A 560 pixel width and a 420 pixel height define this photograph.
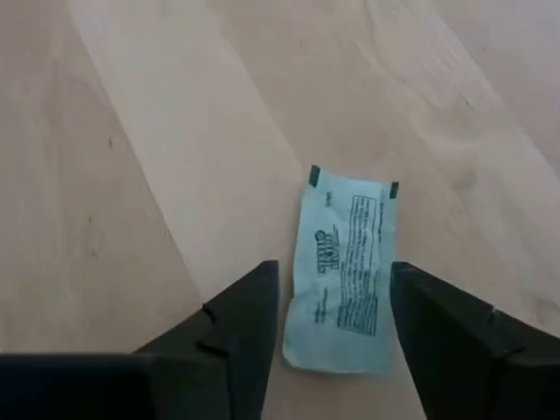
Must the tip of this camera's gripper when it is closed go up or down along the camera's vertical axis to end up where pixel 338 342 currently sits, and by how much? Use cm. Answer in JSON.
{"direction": "down", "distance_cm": 1.8}

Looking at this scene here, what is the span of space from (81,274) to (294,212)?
0.060m

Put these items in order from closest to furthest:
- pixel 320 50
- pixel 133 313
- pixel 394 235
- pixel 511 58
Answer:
pixel 133 313
pixel 394 235
pixel 320 50
pixel 511 58

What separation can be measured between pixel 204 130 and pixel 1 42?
0.208ft

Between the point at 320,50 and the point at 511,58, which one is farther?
the point at 511,58

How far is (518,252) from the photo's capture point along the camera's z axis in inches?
4.99

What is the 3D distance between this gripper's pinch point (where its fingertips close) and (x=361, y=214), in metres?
0.022

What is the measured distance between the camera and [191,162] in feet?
0.372

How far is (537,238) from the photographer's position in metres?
0.130

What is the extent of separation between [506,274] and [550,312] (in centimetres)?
1.9

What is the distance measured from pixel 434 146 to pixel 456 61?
4.4cm

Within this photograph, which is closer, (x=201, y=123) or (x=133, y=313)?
(x=133, y=313)

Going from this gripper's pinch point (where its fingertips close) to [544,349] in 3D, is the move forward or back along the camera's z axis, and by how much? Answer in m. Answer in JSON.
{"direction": "back", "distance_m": 0.051}

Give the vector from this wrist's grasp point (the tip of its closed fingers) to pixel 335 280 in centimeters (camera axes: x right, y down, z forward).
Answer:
(0.1, 0.1, 0.0)

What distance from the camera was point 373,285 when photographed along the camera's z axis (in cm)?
11.1

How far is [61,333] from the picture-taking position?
0.093 meters

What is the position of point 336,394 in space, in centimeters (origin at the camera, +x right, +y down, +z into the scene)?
(1.5, 5.0, 10.0)

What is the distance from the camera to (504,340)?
61 millimetres

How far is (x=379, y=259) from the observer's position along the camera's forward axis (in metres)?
0.114

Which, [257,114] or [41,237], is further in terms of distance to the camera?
[257,114]

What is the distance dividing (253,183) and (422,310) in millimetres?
60

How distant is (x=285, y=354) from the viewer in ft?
0.328

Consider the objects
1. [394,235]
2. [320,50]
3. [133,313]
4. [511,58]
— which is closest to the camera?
[133,313]

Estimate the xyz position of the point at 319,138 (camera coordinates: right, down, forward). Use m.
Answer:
(0.013, -0.024, 0.125)

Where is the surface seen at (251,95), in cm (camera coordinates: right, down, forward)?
(-0.9, -3.8, 12.5)

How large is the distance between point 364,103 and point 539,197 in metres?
0.075

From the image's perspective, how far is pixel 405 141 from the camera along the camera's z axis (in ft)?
0.434
